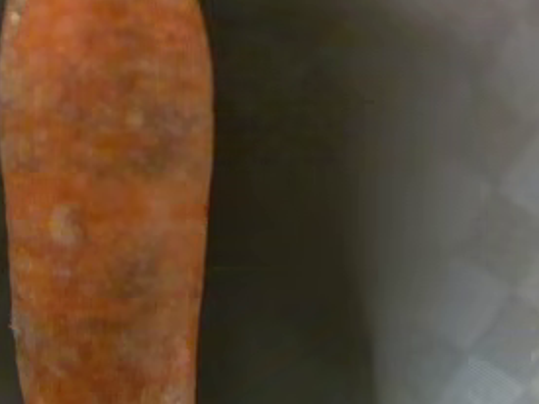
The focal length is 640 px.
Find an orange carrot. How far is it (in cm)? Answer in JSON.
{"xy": [106, 81], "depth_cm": 7.6}
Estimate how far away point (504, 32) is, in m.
0.10
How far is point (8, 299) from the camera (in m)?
0.11
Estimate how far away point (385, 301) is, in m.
0.11
